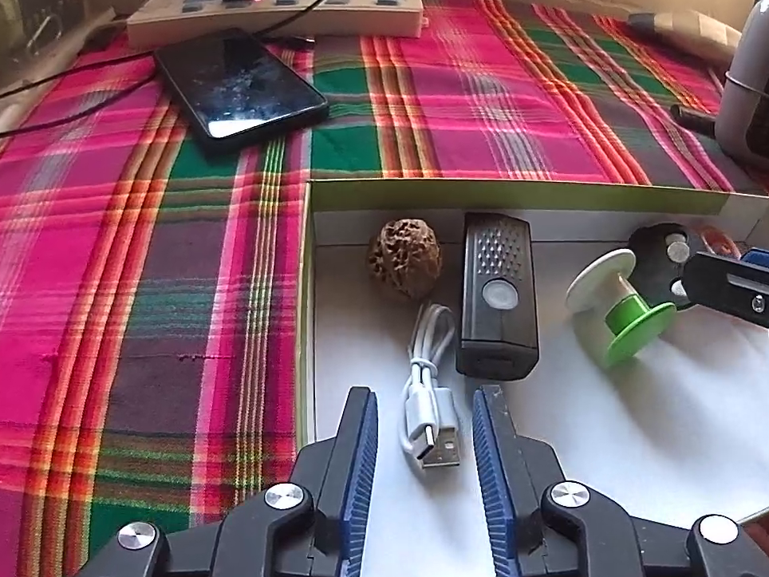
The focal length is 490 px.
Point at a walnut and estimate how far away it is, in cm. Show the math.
Position in the image: (404, 257)
Edge pixels: (383, 287), (432, 229)
Size in pixels = sqrt((432 - 383)^2 + (287 - 229)^2) = 76 px
Real size ≈ 2.7 cm
Distance from the camera = focal length * real size / size in pixels = 490 * 2.7 / 76 = 17.4 cm
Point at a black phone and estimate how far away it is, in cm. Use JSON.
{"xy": [239, 95], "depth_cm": 26.6}
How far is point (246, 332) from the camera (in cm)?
17.5
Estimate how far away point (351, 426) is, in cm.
9.4
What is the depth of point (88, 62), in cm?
32.2
